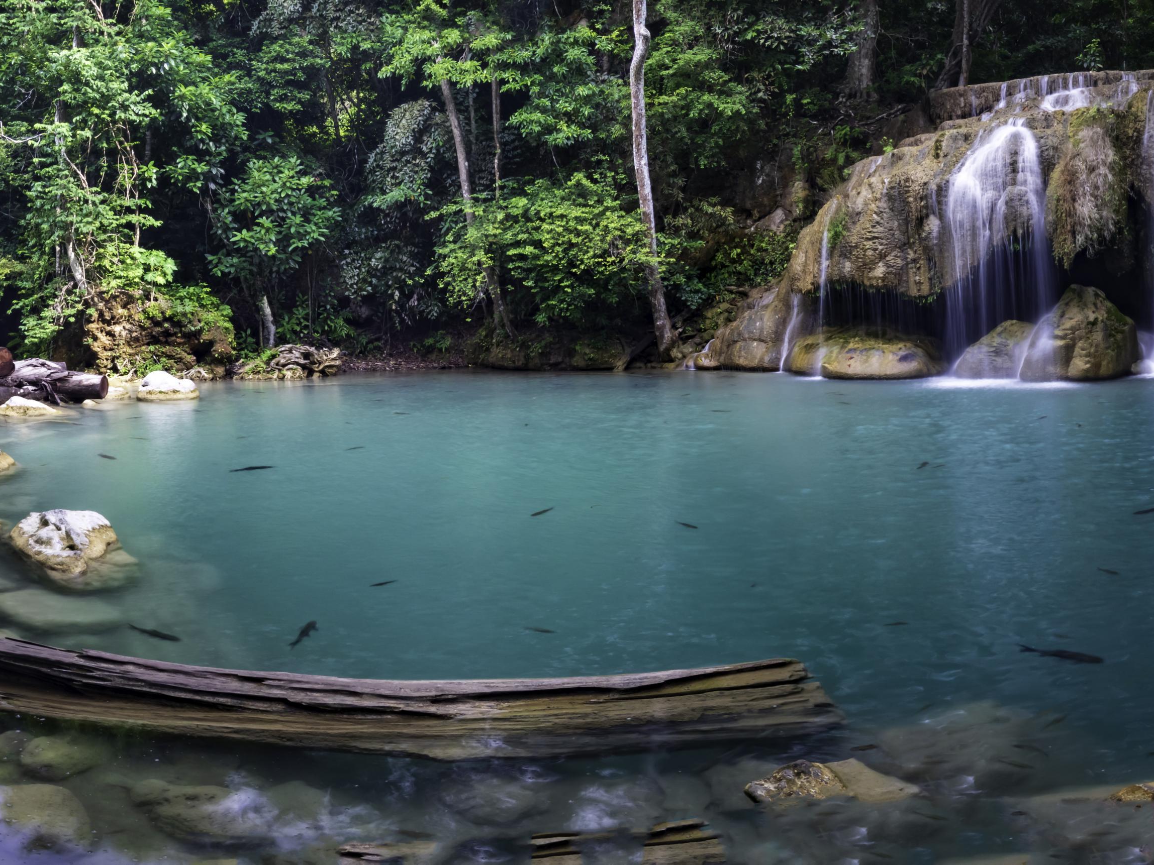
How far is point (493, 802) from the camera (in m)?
3.588
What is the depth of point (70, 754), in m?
3.914
